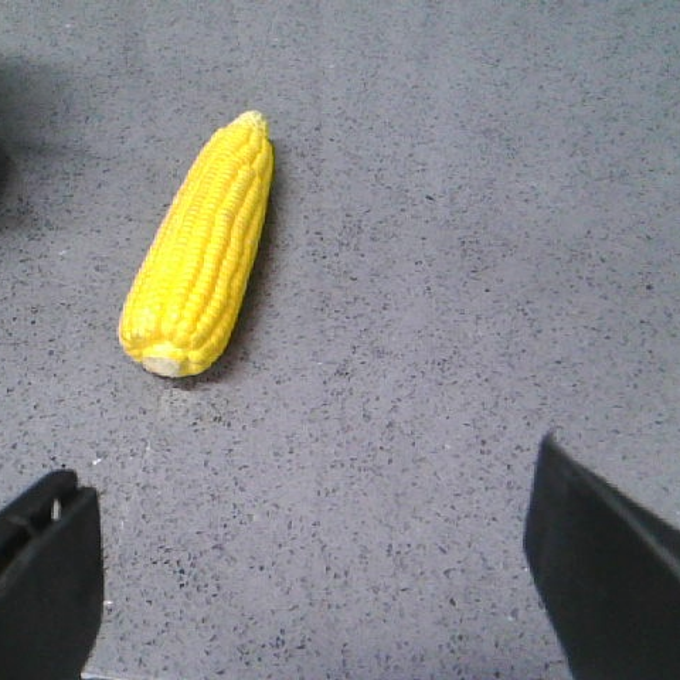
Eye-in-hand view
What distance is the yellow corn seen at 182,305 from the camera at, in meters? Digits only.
0.309

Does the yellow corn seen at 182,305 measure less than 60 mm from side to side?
Yep.

